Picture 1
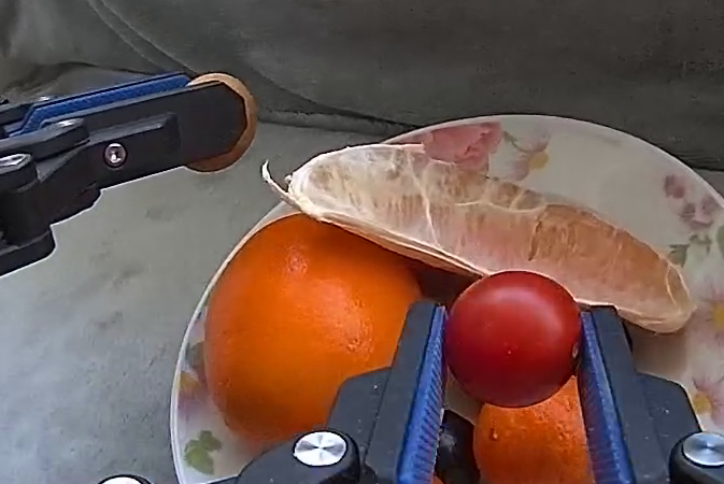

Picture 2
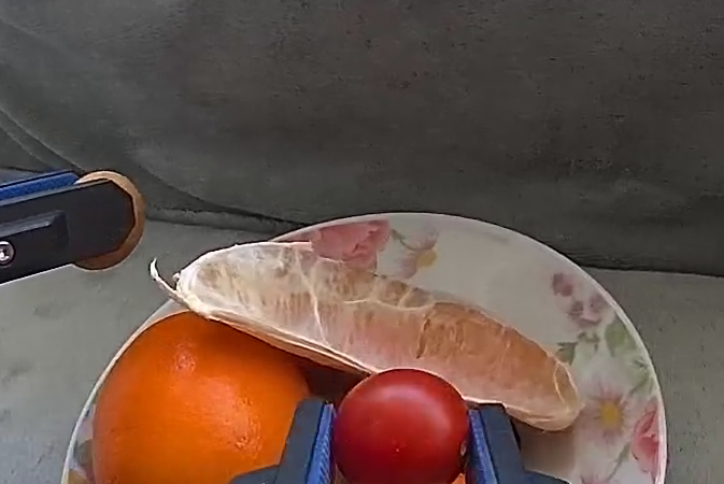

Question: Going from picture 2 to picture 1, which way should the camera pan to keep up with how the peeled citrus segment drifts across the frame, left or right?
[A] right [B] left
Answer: [A] right

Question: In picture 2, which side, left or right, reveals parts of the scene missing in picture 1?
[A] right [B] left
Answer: [A] right

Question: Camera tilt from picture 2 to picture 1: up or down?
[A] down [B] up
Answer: [A] down

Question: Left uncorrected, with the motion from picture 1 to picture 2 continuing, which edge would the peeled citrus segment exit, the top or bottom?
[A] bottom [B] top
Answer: [A] bottom

